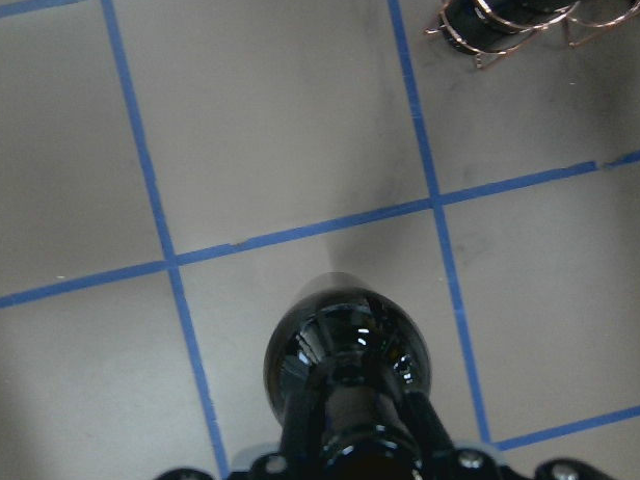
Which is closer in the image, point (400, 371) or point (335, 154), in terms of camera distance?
point (400, 371)

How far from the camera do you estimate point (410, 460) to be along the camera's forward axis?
0.116 metres

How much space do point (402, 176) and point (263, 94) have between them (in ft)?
0.470

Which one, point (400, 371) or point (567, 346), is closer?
point (400, 371)

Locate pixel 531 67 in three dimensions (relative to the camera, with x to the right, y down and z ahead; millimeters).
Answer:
(191, -157, 432)

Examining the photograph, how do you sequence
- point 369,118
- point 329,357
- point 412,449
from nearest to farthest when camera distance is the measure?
point 412,449
point 329,357
point 369,118

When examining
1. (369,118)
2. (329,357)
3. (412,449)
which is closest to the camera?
(412,449)

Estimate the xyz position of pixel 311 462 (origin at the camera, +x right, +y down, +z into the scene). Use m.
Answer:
(-0.002, 0.053, 0.114)

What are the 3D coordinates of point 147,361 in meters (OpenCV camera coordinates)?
(-0.155, 0.109, 0.432)

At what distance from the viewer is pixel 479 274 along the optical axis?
44.2 cm

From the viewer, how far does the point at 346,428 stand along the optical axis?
0.404 feet

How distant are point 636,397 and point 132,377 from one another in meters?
0.476

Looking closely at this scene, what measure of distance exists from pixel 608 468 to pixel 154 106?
54.5cm

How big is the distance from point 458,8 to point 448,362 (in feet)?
0.993

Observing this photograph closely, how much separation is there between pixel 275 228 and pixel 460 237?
0.169 meters

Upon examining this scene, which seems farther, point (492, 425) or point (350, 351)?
point (492, 425)

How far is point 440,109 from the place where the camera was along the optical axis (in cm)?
43.0

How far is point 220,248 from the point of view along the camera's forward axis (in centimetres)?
42.9

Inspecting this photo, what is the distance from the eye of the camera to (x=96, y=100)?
415 mm

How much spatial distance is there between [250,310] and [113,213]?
0.147m

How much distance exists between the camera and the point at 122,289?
42.7 centimetres

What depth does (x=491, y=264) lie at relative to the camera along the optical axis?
0.442m

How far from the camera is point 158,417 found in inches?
17.18
